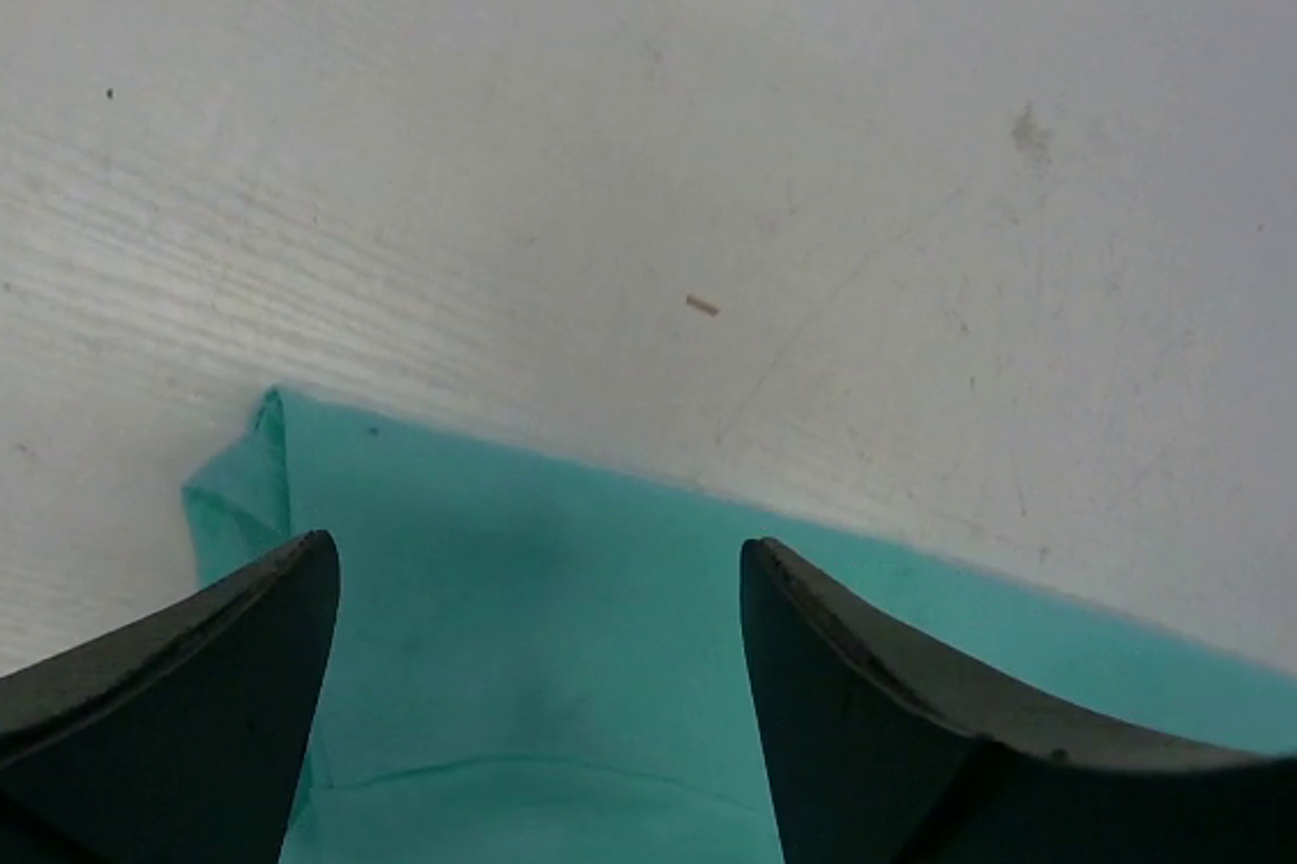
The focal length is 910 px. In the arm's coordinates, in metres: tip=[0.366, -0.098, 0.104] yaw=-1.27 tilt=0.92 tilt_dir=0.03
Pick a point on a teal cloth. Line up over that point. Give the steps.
Teal cloth: pixel (537, 805)
Going straight down, the gripper lands at: (444, 509)
Gap right in the image: about 0.025 m
Gap up in the image: about -0.080 m
Image right, in the arm's axes = (cos(yaw), sin(yaw)) = (cos(-1.27), sin(-1.27)) = (0.296, -0.955)
Image up, in the arm's axes = (-sin(yaw), cos(yaw)) = (0.955, 0.296)
Move = gap right * image right + gap up * image up = 0.025 * (0.296, -0.955) + (-0.080) * (0.955, 0.296) = (-0.069, -0.048) m
Goal = tip + move = (0.366, -0.098) + (-0.069, -0.048) = (0.297, -0.146) m
Distance to move = sqrt((-0.069)^2 + (-0.048)^2) = 0.084 m
Lined up before the move (within 0.02 m)? 0.084 >= 0.02, so no
